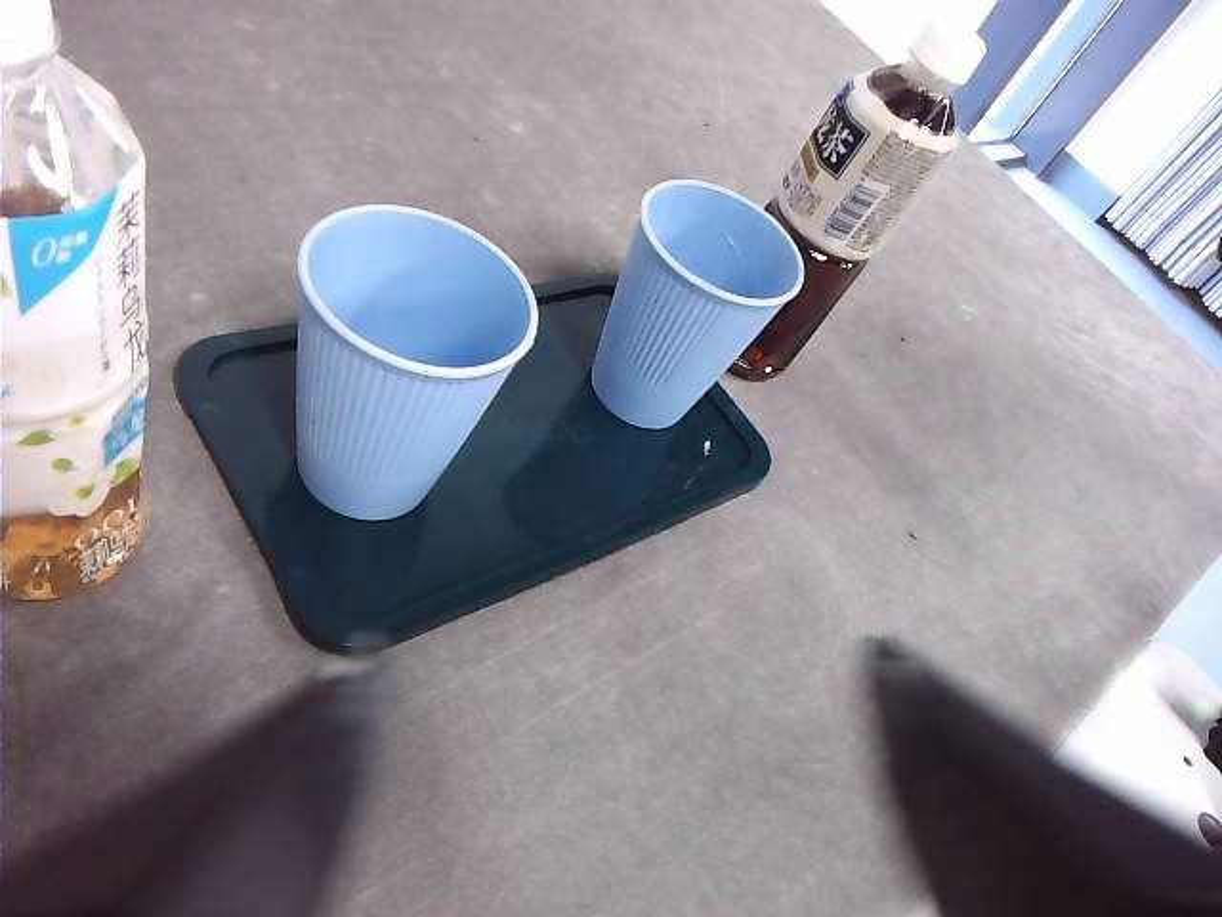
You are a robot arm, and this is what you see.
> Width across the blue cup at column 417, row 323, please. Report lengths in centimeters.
about 7.5cm
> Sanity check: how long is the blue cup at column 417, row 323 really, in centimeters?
about 11.7cm
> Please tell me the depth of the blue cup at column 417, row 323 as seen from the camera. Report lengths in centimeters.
about 35.0cm
